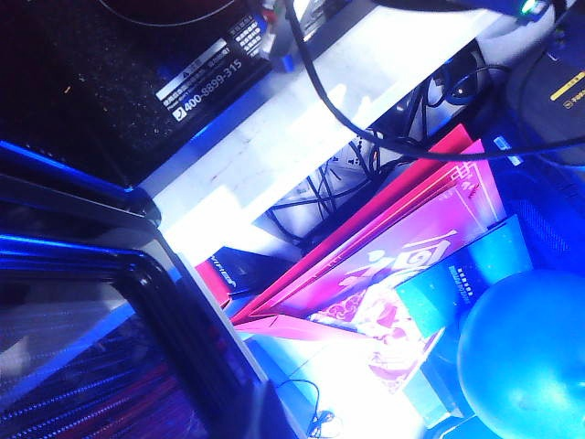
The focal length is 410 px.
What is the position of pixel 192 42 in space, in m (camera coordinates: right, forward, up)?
(-0.077, 0.297, 0.127)

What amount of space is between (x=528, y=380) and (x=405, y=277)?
25.5 cm

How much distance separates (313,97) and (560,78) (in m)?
0.389

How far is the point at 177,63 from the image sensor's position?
297mm

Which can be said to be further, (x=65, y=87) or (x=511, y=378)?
(x=511, y=378)

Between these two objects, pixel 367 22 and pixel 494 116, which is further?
pixel 494 116

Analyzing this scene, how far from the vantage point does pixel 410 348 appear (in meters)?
0.810

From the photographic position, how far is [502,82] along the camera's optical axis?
1.943ft

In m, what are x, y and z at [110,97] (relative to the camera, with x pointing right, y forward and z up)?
(-0.138, 0.302, 0.089)

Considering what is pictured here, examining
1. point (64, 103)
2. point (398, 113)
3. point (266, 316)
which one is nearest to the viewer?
point (64, 103)

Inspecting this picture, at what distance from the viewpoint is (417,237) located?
59.7cm

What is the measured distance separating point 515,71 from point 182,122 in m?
0.473

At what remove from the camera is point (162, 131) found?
0.294m

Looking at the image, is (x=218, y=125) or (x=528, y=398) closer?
(x=218, y=125)

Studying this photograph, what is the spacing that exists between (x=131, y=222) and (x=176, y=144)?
63 millimetres

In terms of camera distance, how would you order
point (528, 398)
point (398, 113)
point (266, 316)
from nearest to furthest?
point (528, 398), point (266, 316), point (398, 113)

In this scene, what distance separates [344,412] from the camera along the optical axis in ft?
2.858

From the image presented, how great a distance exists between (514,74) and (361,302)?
400 millimetres

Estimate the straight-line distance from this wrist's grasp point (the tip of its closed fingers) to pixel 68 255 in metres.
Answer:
0.160

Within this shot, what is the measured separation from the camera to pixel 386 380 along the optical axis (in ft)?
2.677

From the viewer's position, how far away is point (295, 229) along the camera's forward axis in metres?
0.767

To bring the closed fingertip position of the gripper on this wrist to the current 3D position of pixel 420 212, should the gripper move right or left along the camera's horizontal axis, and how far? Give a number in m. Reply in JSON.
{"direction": "right", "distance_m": 0.164}

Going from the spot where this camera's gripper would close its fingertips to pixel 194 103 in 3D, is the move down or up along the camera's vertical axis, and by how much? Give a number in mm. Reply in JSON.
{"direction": "up", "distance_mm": 120}

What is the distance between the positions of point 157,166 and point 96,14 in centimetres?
13.2

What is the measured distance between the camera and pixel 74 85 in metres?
0.308

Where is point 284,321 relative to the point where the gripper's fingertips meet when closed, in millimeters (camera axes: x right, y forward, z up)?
(-13, 487, -104)

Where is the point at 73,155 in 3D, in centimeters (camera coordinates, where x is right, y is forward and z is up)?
(-13.7, 25.2, 4.0)
